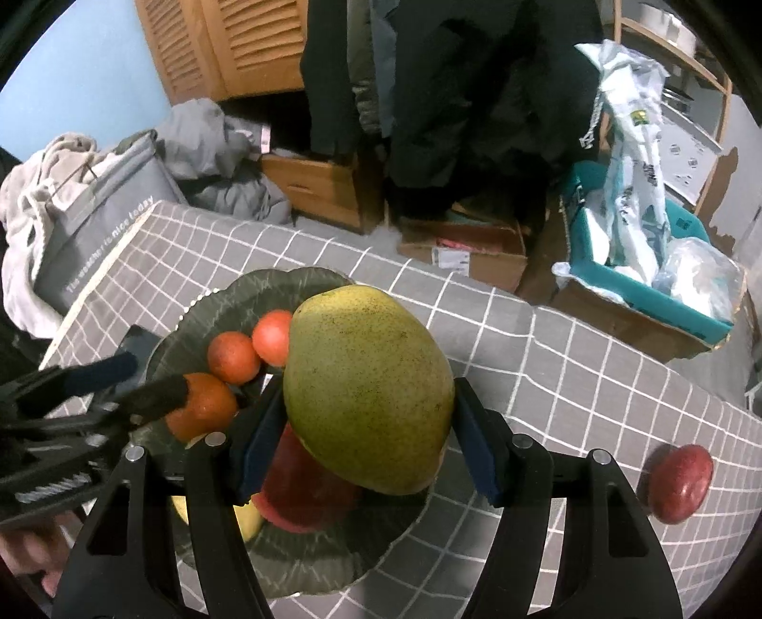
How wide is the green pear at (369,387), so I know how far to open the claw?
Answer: about 2.3 inches
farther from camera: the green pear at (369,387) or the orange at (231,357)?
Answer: the orange
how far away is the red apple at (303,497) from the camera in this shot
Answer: about 4.9 inches
